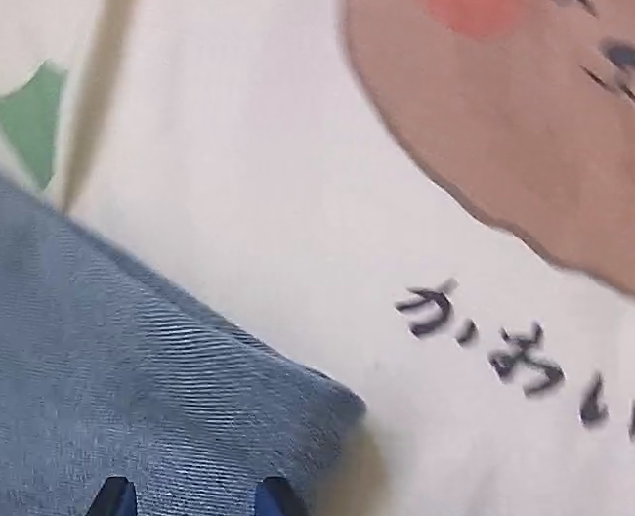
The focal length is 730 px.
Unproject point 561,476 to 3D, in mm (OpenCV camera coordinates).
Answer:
(67, 56, 181)

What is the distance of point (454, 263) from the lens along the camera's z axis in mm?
210

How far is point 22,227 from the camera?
0.697 ft

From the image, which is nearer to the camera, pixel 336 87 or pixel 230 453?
pixel 230 453

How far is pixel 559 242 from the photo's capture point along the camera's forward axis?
20.8 centimetres

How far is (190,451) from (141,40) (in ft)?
0.558

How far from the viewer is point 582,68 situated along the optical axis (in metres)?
0.230

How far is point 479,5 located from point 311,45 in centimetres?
6.3

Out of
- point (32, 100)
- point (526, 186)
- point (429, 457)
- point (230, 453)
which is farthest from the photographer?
point (32, 100)

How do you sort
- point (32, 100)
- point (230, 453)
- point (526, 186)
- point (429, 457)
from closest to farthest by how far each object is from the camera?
point (230, 453), point (429, 457), point (526, 186), point (32, 100)

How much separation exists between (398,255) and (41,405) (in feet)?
0.369

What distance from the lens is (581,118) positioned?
22.3 centimetres

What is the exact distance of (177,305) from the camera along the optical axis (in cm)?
19.2

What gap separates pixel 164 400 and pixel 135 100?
12.5cm

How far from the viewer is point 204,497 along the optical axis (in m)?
0.150

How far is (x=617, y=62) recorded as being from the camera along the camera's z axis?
22.9cm

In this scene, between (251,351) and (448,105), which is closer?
(251,351)

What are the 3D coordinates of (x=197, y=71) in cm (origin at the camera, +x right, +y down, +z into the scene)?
(-4.2, -6.8, 25.4)

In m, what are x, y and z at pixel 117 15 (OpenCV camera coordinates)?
(-0.077, -0.099, 0.272)

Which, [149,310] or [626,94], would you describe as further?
[626,94]

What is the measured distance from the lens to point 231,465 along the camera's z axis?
15.5 centimetres

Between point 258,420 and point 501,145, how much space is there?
0.394 feet

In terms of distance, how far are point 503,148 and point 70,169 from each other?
0.147 m
